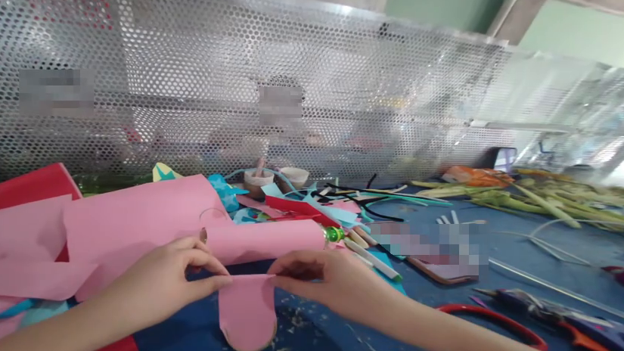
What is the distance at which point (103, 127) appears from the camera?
1.693 ft

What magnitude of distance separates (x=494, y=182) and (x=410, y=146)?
13.05 inches

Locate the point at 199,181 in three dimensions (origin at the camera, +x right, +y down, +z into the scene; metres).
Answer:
(-0.214, 0.013, 0.425)

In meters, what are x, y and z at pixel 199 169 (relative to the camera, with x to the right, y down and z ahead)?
(-0.294, -0.022, 0.585)

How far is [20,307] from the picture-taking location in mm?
156

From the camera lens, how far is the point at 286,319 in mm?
249

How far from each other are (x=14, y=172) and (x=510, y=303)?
3.240ft

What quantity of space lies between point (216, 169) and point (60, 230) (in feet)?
1.261

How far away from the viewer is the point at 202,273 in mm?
229

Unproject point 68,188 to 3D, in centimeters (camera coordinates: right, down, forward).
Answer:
(-40.3, 2.6, 30.6)

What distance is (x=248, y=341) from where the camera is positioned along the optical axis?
0.210 m

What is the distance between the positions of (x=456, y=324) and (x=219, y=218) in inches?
12.39

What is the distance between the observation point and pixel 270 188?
20.47 inches

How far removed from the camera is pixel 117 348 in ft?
0.544

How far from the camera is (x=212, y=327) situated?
212 millimetres

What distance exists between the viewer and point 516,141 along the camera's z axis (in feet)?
3.762
